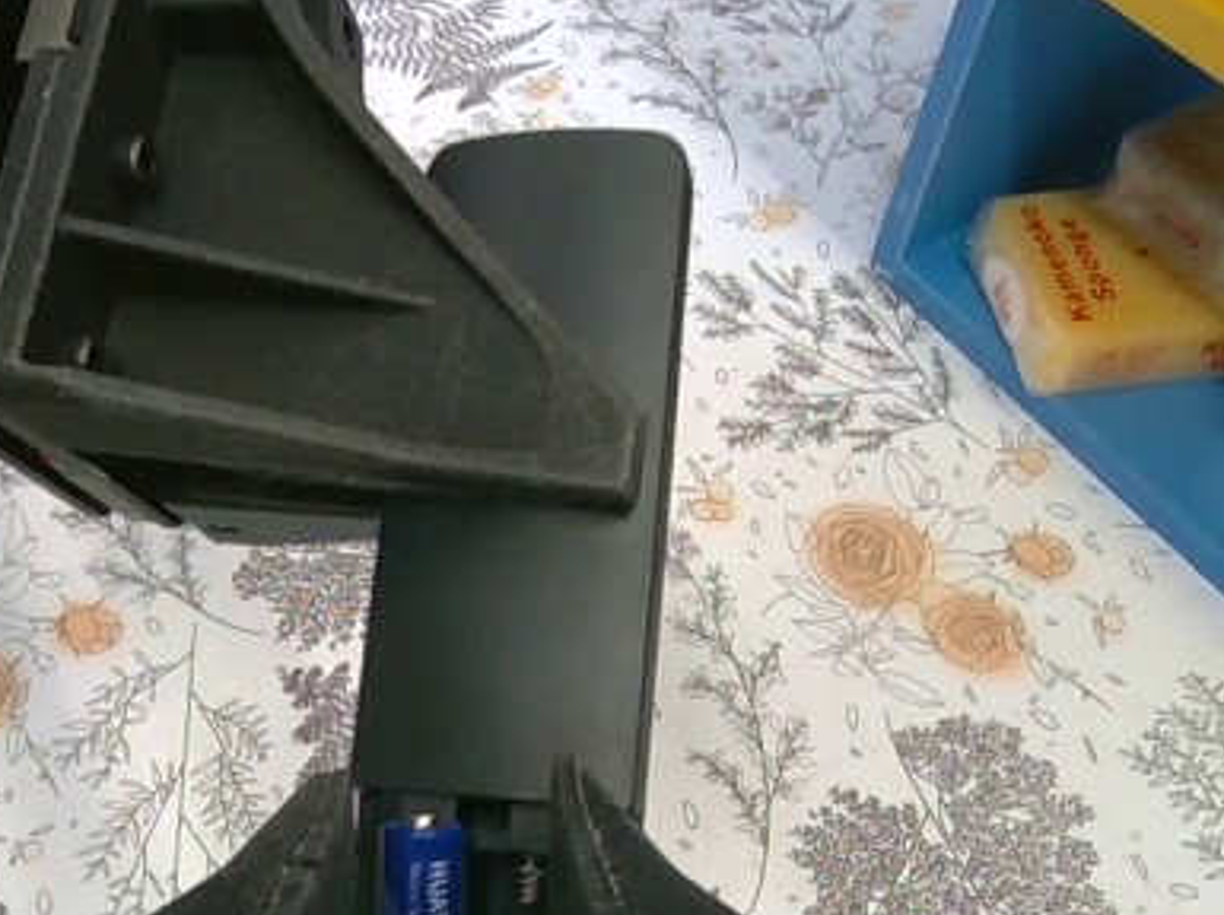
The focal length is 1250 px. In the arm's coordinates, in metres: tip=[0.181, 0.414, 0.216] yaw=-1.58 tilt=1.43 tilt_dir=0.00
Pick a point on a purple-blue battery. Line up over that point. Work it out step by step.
Purple-blue battery: at (421, 897)
Going straight down, the gripper lands at: (451, 815)
Offset right in the picture ≈ -0.004 m
Offset up in the picture ≈ -0.010 m
Picture right, in the arm's axes = (cos(yaw), sin(yaw)) = (cos(-1.58), sin(-1.58)) = (-0.009, -1.000)
Picture up, in the arm's axes = (-sin(yaw), cos(yaw)) = (1.000, -0.009)
Move = offset right × picture right + offset up × picture up = -0.004 × (-0.009, -1.000) + (-0.010) × (1.000, -0.009) = (-0.010, 0.004) m
Goal = tip + move = (0.181, 0.414) + (-0.010, 0.004) = (0.171, 0.418) m
Length of the move = √((-0.010)² + 0.004²) = 0.011 m
Lined up before moving (within 0.02 m)? 0.011 < 0.02, so yes
